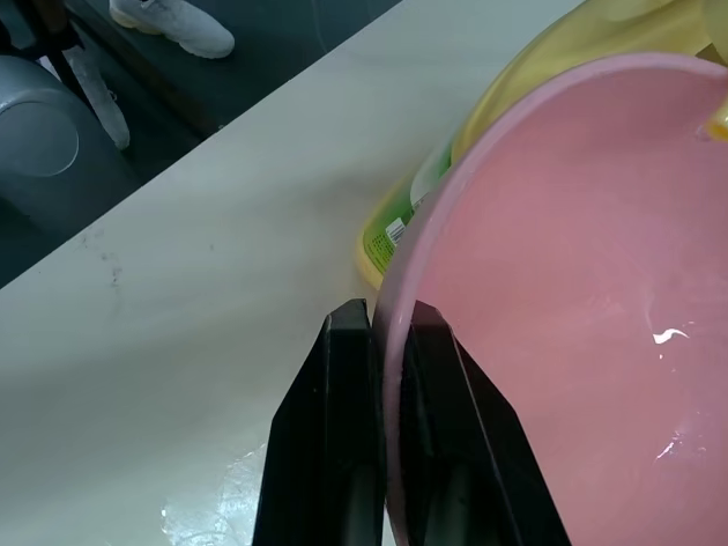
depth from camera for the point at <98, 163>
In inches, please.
Roughly 14.5 inches
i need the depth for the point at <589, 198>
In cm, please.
Roughly 12.9 centimetres
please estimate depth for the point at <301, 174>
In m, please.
Roughly 0.318 metres
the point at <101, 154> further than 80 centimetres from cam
No
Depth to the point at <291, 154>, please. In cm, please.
Roughly 32.0 centimetres
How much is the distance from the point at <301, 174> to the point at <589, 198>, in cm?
Roughly 22.3 centimetres
